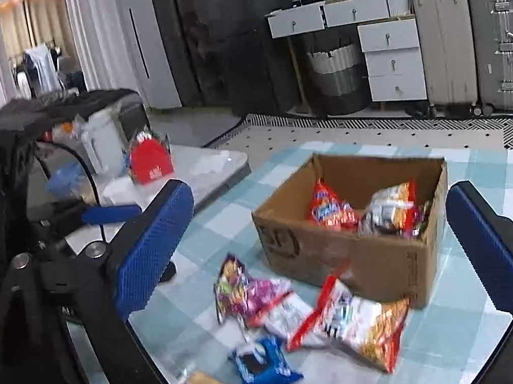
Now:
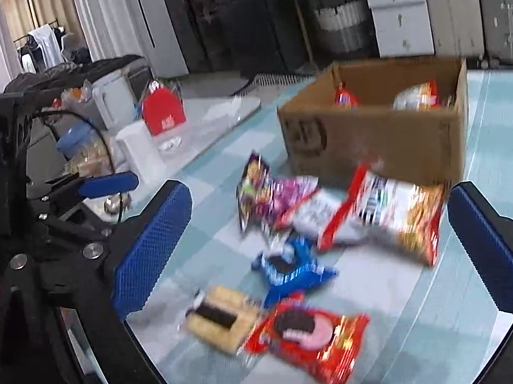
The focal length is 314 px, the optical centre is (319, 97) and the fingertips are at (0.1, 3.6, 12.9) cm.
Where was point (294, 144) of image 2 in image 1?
[269, 245]
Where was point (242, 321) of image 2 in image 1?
out of view
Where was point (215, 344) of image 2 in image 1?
out of view
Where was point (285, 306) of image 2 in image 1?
out of view
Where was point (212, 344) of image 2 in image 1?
out of view
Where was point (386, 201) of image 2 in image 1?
[351, 316]
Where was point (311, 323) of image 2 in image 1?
out of view
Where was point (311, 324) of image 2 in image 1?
out of view
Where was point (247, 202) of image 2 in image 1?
[223, 299]
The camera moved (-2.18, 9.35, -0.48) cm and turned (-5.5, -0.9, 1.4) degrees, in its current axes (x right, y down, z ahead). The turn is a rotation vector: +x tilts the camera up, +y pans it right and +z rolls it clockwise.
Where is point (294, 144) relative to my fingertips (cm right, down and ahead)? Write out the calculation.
Same point in image 1: (269, 245)
Lens distortion: too large to triangulate
Depth by eye ≈ 38.1 cm
Right of the camera = (x - centre x) * depth / focal length = (294 - 319) * 38.1 / 314 = -3.0 cm
Down from the camera = (y - centre y) * depth / focal length = (144 - 97) * 38.1 / 314 = 5.7 cm
From the fingertips = (right, down, depth) - fingertips = (-3.0, 5.7, 38.1) - (0.1, 3.6, 12.9) = (-3.1, 2.1, 25.2) cm
Between the fingers? no
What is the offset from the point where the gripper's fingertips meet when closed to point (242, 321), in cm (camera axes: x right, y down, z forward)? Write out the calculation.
Same point in image 1: out of view, so can't triangulate
Depth by eye ≈ 21.0 cm
Right of the camera ≈ -6.5 cm
Down from the camera ≈ 19.0 cm
From the fingertips = (right, down, depth) - fingertips = (-6.5, 19.0, 21.0) - (0.1, 3.6, 12.9) = (-6.6, 15.4, 8.1) cm
Between the fingers? no
